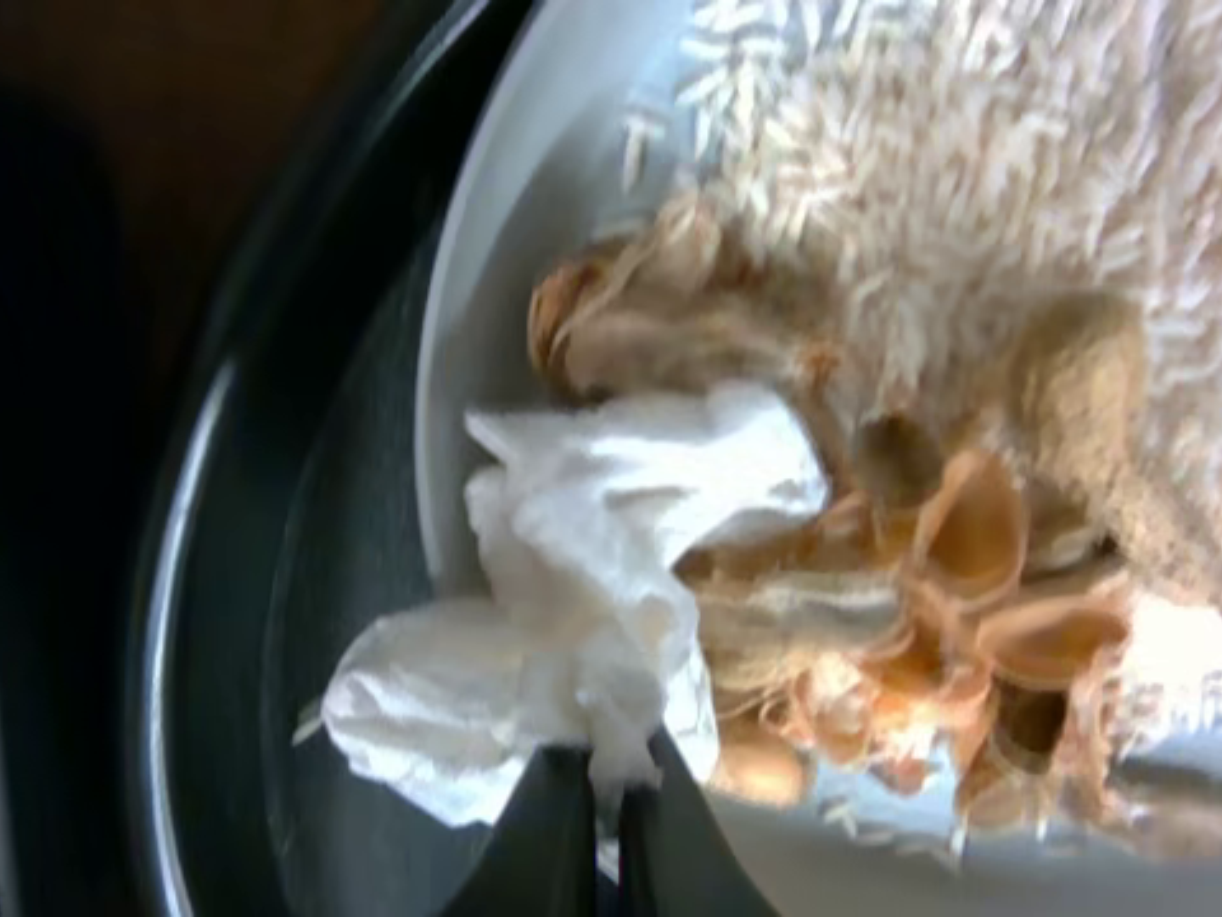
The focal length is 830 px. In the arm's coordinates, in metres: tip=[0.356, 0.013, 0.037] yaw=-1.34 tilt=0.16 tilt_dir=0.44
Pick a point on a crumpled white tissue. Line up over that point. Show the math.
Crumpled white tissue: pixel (576, 599)
Where the gripper would land: (617, 600)
Gap right in the picture ≈ -0.004 m
Gap up in the picture ≈ 0.018 m
Picture right, in the arm's axes = (cos(yaw), sin(yaw)) = (cos(-1.34), sin(-1.34)) = (0.229, -0.973)
Picture up, in the arm's axes = (-sin(yaw), cos(yaw)) = (0.973, 0.229)
Move = gap right × picture right + gap up × picture up = -0.004 × (0.229, -0.973) + 0.018 × (0.973, 0.229) = (0.017, 0.008) m
Goal = tip + move = (0.356, 0.013) + (0.017, 0.008) = (0.373, 0.021) m
Length of the move = √(0.017² + 0.008²) = 0.019 m
Lined up already (within 0.02 m)? 0.019 < 0.02, so yes
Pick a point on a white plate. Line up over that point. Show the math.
White plate: pixel (482, 281)
Where the gripper would land: (617, 600)
Gap right in the picture ≈ -0.018 m
Gap up in the picture ≈ 0.051 m
Picture right, in the arm's axes = (cos(yaw), sin(yaw)) = (cos(-1.34), sin(-1.34)) = (0.229, -0.973)
Picture up, in the arm's axes = (-sin(yaw), cos(yaw)) = (0.973, 0.229)
Move = gap right × picture right + gap up × picture up = -0.018 × (0.229, -0.973) + 0.051 × (0.973, 0.229) = (0.046, 0.029) m
Goal = tip + move = (0.356, 0.013) + (0.046, 0.029) = (0.402, 0.042) m
Length of the move = √(0.046² + 0.029²) = 0.054 m
Lined up already (within 0.02 m)? 0.054 ≥ 0.02, so no
